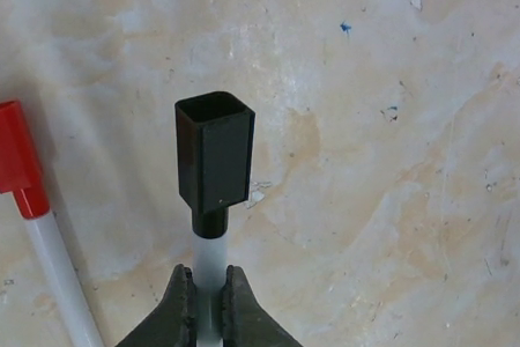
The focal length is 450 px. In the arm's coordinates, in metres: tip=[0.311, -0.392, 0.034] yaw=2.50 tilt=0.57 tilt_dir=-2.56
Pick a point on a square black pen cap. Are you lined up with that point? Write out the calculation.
Square black pen cap: at (214, 162)
Going straight down, the gripper lands at: (204, 255)
Error right in the picture ≈ -0.009 m (measured parallel to the ground, though from here the point appears right of the landing spot)
Error up in the picture ≈ 0.048 m
Picture right, in the arm's axes = (cos(yaw), sin(yaw)) = (cos(2.50), sin(2.50)) = (-0.801, 0.598)
Picture up, in the arm's axes = (-sin(yaw), cos(yaw)) = (-0.598, -0.801)
Move = error right * picture right + error up * picture up = -0.009 * (-0.801, 0.598) + 0.048 * (-0.598, -0.801) = (-0.021, -0.044) m
Target = tip + move = (0.311, -0.392) + (-0.021, -0.044) = (0.290, -0.436) m
Length of the move = sqrt((-0.021)^2 + (-0.044)^2) = 0.049 m
Lined up (within 0.02 m)? 0.049 >= 0.02, so no
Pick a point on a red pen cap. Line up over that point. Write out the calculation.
Red pen cap: at (6, 146)
Going straight down, the gripper lands at: (204, 255)
Error right in the picture ≈ -0.058 m
Error up in the picture ≈ 0.046 m
Picture right, in the arm's axes = (cos(yaw), sin(yaw)) = (cos(2.50), sin(2.50)) = (-0.801, 0.598)
Picture up, in the arm's axes = (-sin(yaw), cos(yaw)) = (-0.598, -0.801)
Move = error right * picture right + error up * picture up = -0.058 * (-0.801, 0.598) + 0.046 * (-0.598, -0.801) = (0.019, -0.072) m
Target = tip + move = (0.311, -0.392) + (0.019, -0.072) = (0.330, -0.464) m
Length of the move = sqrt(0.019^2 + (-0.072)^2) = 0.074 m
Lined up before the move (within 0.02 m)? 0.074 >= 0.02, so no
